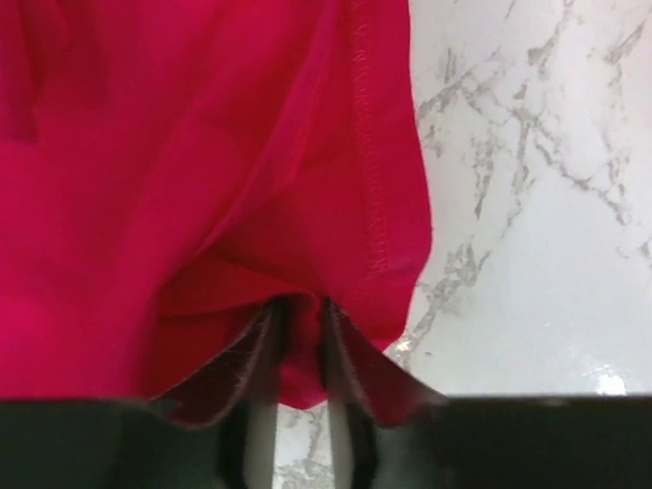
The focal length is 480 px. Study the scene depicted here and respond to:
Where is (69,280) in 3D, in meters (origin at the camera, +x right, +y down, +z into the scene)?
(-0.076, 0.011, 0.137)

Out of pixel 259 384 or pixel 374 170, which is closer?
pixel 259 384

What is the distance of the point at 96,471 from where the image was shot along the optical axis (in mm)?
31

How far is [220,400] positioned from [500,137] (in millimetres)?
124

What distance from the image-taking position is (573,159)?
0.161 metres

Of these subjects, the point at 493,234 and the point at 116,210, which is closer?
the point at 116,210

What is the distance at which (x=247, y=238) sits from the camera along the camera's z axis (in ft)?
0.472

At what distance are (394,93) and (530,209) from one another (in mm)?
61

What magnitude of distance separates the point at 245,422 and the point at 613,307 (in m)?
0.158

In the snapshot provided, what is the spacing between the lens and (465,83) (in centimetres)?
15.2

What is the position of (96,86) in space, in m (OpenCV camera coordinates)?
(-0.065, -0.045, 0.132)

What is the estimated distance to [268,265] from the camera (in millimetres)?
145

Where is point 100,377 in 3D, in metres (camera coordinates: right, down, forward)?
(-0.067, 0.040, 0.140)

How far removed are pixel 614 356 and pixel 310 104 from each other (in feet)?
0.458

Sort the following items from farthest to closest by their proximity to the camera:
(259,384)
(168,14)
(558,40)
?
1. (558,40)
2. (168,14)
3. (259,384)

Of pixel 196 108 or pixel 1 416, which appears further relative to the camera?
pixel 196 108

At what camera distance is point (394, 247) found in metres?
0.147

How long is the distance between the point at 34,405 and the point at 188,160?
0.362 feet

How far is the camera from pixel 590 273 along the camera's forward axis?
0.550ft

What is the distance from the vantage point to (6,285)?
5.33 inches

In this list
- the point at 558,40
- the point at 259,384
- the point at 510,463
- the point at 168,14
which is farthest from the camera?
the point at 558,40

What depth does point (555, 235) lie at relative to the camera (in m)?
0.164

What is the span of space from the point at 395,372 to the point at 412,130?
83 mm
